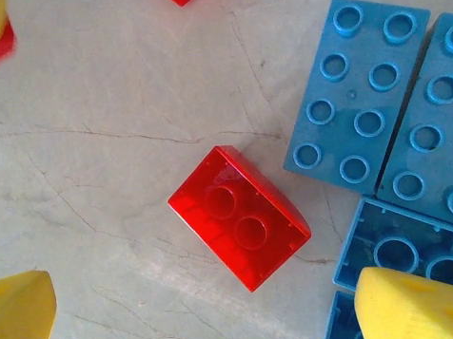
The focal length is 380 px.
1. To end up at the red lego @ <239, 214>, should the blue block @ <370, 43> be nudged left or right?
left
2. Taking the red lego @ <239, 214> as the starting point, is the blue block @ <370, 43> up or down in the frame?
up
